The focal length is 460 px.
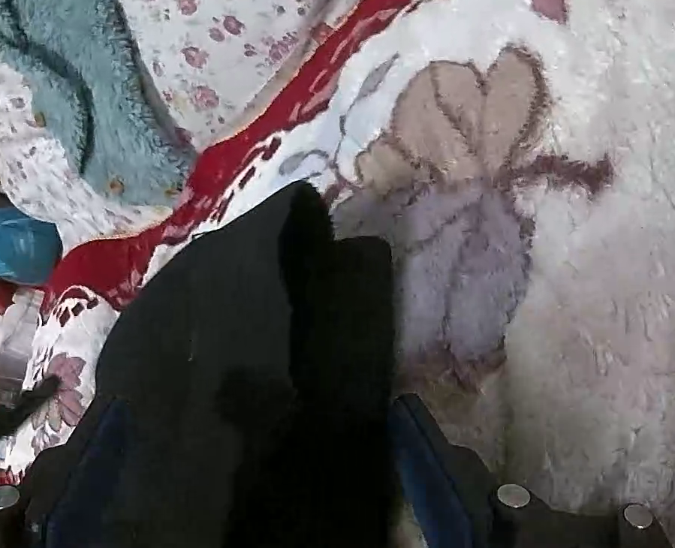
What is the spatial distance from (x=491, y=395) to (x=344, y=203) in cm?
11.4

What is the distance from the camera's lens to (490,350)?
0.369 feet

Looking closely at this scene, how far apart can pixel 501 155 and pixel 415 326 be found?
0.185 ft

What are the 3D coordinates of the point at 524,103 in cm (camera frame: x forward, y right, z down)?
(12.6, 5.8, -5.1)

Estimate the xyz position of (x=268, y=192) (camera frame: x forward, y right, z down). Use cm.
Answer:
(28.7, -4.3, -5.1)

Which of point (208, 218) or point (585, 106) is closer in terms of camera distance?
point (585, 106)

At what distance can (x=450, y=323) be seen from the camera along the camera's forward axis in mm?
125

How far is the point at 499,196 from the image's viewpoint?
0.124m

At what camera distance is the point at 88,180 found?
63.3 cm

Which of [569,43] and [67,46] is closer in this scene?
[569,43]

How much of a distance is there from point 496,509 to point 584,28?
131 millimetres

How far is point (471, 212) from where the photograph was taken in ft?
0.429

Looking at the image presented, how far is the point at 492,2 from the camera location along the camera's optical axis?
0.160m

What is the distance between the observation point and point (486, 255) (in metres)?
0.122

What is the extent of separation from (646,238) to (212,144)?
491mm

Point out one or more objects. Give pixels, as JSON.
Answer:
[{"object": "pants", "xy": [246, 353]}]

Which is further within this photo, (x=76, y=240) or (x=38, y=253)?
(x=38, y=253)

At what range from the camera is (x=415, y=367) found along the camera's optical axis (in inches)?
5.10
